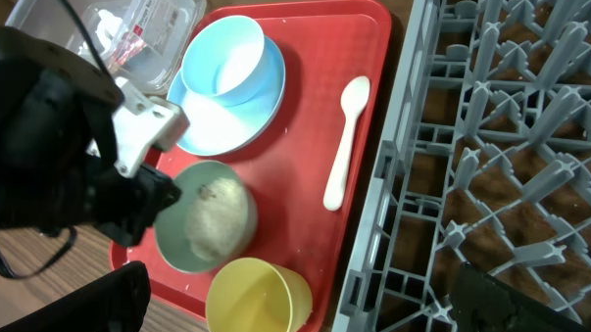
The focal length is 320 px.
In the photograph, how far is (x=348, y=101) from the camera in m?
0.35

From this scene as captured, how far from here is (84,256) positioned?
0.44m

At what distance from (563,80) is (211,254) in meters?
0.38

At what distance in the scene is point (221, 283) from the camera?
270 millimetres

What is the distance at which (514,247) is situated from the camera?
0.25 meters

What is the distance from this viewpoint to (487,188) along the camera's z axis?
0.918ft

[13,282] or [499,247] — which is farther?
[13,282]

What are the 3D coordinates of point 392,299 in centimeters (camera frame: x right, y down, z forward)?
(8.6, 11.8, 28.1)

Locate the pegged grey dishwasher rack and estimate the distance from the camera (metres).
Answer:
(499, 133), 0.277 metres

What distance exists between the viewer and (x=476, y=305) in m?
0.08

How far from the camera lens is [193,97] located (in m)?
0.45

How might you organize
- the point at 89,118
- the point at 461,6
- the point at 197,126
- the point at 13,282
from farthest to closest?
1. the point at 13,282
2. the point at 197,126
3. the point at 461,6
4. the point at 89,118

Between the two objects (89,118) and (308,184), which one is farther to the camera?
(308,184)

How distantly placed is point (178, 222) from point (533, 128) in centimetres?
35.9

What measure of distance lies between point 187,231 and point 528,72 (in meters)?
0.38

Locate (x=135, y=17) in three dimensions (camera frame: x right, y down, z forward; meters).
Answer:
(-0.209, -0.195, 0.412)

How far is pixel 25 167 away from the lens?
0.596 feet

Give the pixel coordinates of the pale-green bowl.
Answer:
[171,235]

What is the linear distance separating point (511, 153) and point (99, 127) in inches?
12.46
